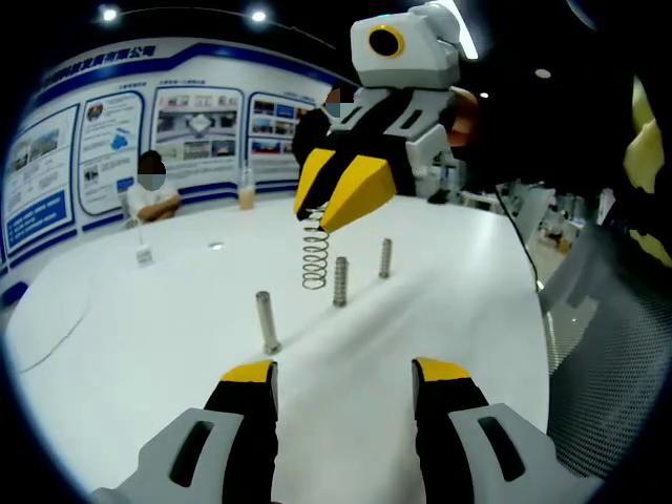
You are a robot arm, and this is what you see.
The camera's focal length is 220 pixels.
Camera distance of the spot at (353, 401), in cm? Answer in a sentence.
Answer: The camera sees the spot at (353, 401) at a depth of 13.8 cm.
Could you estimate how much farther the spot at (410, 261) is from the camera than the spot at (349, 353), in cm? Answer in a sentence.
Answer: The distance from the camera to the spot at (410, 261) minus the distance to the spot at (349, 353) comes out to 20.6 cm.
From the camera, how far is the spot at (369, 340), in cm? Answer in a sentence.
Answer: The camera sees the spot at (369, 340) at a depth of 20.3 cm.
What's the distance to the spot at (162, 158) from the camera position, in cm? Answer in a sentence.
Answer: The camera is separated from the spot at (162, 158) by 133.5 cm.
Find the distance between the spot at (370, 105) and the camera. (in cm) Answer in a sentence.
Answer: In this image, the depth of the spot at (370, 105) is roughly 13.8 cm.
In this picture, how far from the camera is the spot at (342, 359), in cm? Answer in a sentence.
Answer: The range from the camera to the spot at (342, 359) is 17.9 cm.
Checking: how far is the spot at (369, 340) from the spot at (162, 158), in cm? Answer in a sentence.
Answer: The 3D distance between the spot at (369, 340) and the spot at (162, 158) comes to 217.6 cm.
